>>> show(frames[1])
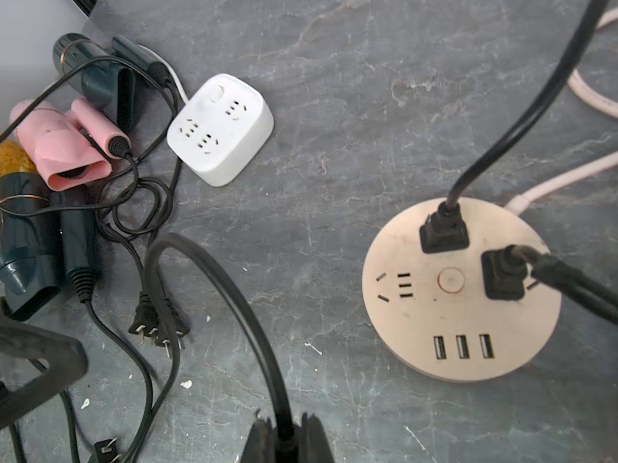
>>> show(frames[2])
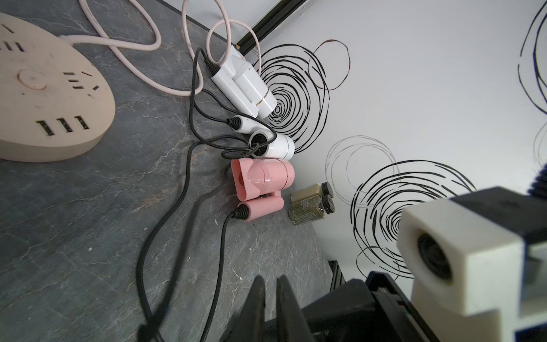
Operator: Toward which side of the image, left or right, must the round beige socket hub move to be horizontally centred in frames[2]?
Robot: Right.
